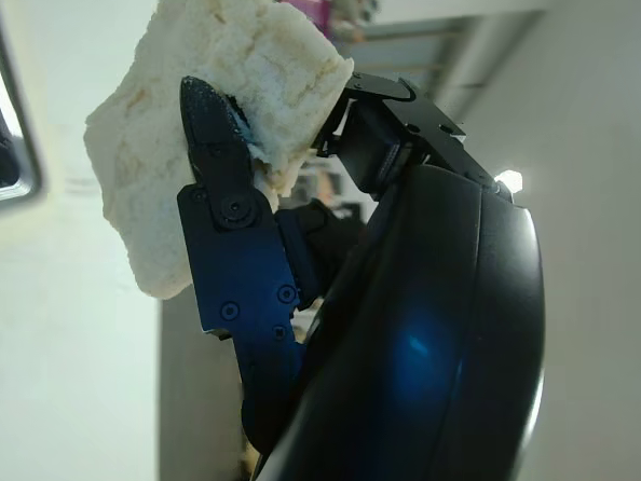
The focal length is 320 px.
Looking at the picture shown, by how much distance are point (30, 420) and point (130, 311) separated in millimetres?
185

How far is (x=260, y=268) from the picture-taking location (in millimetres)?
76

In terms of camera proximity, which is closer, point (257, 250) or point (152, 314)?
point (257, 250)

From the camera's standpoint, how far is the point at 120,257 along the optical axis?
0.469 m

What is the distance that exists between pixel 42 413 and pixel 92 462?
0.433ft

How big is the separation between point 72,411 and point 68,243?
214mm

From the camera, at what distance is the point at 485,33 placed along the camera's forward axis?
2.915 m

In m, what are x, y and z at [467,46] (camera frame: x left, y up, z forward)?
(-1.408, 1.853, 3.110)

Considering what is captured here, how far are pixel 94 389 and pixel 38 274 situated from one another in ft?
0.634

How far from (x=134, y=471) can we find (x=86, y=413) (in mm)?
185

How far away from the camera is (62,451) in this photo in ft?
1.241

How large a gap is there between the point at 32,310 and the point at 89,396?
159 mm

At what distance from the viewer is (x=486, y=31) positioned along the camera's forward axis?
2899 mm

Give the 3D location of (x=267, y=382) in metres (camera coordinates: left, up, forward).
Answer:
(0.012, -0.031, 0.070)

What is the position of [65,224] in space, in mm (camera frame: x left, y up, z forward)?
(300, 18, 372)

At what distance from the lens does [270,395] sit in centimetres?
6.9

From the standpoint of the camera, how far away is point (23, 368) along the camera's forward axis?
32.8cm

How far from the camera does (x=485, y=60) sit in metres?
3.208

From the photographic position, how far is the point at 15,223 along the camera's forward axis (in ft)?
1.027
